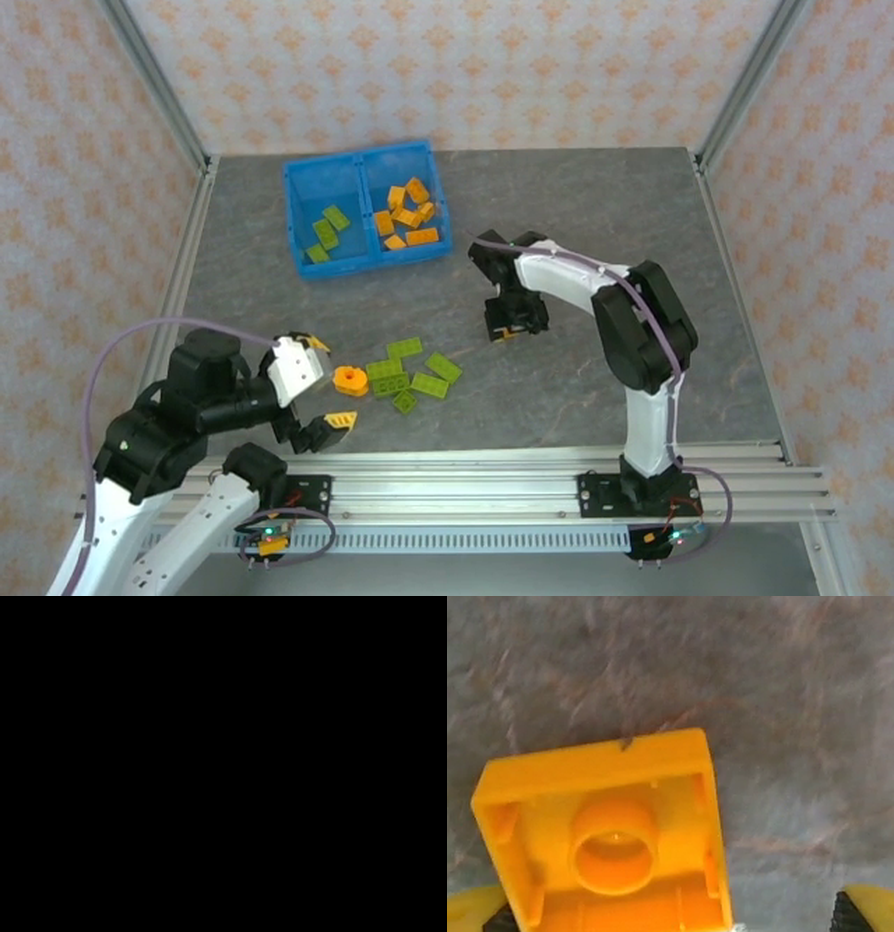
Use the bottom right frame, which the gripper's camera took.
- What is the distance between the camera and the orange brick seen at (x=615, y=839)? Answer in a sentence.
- In this image, the depth of the orange brick seen at (x=615, y=839) is roughly 8.7 centimetres.
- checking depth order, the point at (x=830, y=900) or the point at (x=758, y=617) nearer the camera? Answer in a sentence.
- Looking at the point at (x=830, y=900) and the point at (x=758, y=617), the camera sits closer to the point at (x=758, y=617).
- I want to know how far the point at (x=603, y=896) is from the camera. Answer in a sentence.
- The distance from the camera to the point at (x=603, y=896) comes out to 9.3 centimetres.
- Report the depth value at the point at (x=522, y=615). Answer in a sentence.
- Seen from the camera, the point at (x=522, y=615) lies at a depth of 7.5 centimetres.
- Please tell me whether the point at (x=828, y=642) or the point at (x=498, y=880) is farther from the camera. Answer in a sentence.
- Of the point at (x=828, y=642) and the point at (x=498, y=880), the one with the larger depth is the point at (x=498, y=880).
